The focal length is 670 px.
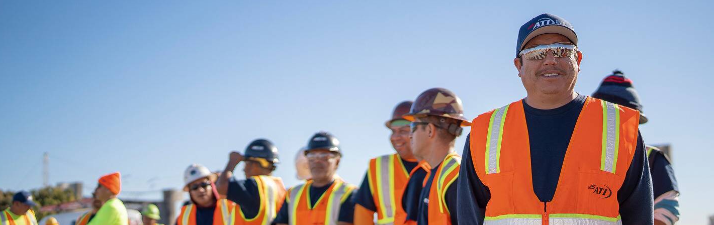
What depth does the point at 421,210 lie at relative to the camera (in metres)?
5.23

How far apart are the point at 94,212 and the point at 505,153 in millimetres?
9904

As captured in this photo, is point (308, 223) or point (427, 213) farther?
point (308, 223)

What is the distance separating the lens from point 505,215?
11.1 ft

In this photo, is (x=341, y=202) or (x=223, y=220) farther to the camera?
(x=223, y=220)

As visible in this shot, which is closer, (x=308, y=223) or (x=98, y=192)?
(x=308, y=223)

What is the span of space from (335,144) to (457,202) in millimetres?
4293

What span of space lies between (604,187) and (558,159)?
0.25 meters

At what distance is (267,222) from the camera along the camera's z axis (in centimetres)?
833

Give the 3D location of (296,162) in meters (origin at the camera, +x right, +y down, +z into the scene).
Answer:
(-1.09, 0.91, 12.01)

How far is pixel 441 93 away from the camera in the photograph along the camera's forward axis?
5.67 metres

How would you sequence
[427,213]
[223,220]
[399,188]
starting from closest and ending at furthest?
[427,213] → [399,188] → [223,220]

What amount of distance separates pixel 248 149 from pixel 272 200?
54.0 inches

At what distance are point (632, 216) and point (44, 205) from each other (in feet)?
125

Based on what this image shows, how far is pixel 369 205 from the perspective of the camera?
259 inches

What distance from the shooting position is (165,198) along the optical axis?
1116 inches

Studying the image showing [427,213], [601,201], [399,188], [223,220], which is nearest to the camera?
[601,201]

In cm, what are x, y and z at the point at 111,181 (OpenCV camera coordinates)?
(-347, 98, 941)

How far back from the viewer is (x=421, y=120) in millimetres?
5536

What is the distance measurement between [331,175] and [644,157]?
483 cm

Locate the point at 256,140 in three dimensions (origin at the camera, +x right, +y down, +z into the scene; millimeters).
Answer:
(-1459, 411, 9624)

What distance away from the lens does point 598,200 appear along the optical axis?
10.6ft

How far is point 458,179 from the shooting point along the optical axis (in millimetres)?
3788
